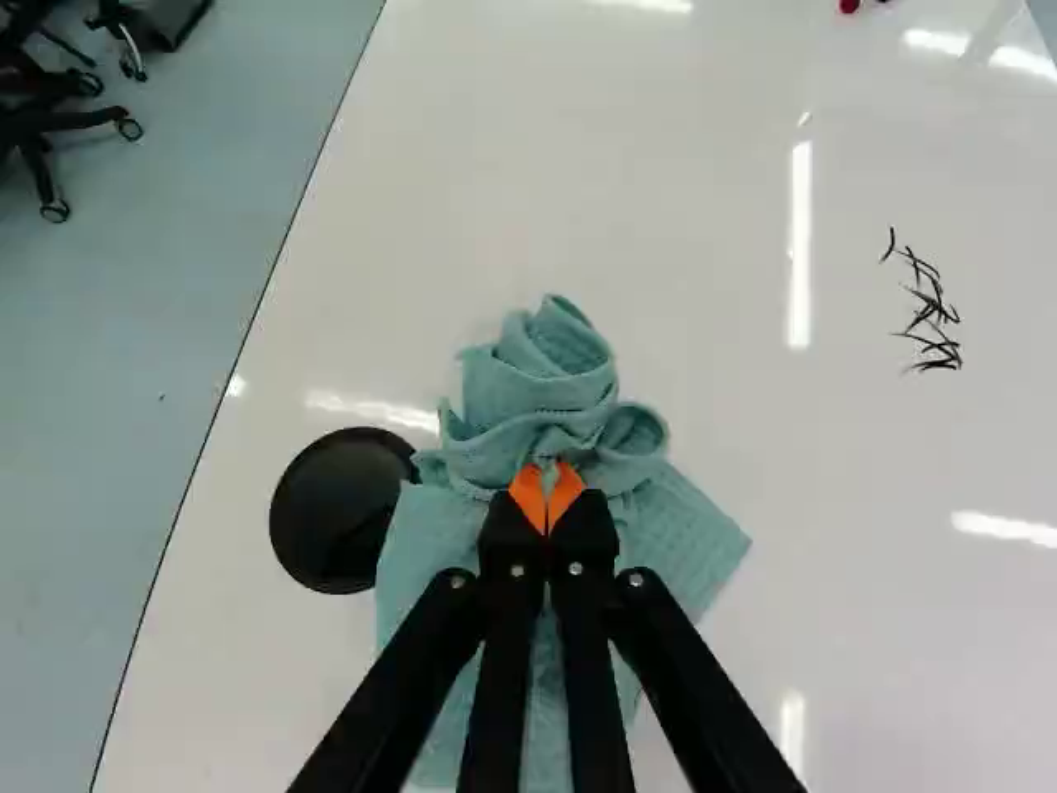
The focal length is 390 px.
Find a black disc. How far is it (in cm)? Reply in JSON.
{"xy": [314, 514], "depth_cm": 21.5}
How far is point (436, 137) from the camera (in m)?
0.289
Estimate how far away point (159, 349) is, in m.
1.082
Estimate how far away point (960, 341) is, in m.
0.242
